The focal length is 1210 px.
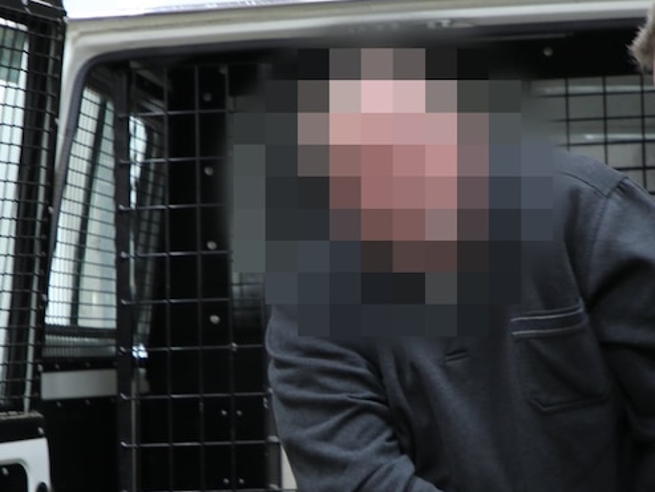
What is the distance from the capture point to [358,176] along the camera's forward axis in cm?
178

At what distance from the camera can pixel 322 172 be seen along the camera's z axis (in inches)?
71.9

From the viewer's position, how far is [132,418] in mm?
2509

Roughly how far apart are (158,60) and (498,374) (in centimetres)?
114

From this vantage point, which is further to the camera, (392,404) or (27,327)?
(27,327)

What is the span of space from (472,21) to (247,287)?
82 centimetres

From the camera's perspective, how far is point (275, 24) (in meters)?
2.44

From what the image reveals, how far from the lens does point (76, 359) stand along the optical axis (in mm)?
2765

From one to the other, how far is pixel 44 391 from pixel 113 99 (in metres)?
0.65

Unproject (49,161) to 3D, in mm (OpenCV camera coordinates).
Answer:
(-562, -171, 2492)

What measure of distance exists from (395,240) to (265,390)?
1.00m

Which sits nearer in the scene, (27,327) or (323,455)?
(323,455)

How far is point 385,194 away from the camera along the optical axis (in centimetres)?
177

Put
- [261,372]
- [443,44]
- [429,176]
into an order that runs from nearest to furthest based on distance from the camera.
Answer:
[429,176]
[443,44]
[261,372]

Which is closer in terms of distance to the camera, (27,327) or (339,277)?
(339,277)

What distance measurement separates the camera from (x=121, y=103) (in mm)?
2610

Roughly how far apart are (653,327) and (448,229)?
34cm

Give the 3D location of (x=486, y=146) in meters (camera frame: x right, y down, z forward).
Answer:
(0.24, -0.15, 1.81)

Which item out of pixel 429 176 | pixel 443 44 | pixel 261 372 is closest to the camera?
pixel 429 176

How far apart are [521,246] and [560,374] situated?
0.20m

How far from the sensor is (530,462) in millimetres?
1777

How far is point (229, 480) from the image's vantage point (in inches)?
113

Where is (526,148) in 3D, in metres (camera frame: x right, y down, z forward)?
(0.31, -0.15, 1.86)
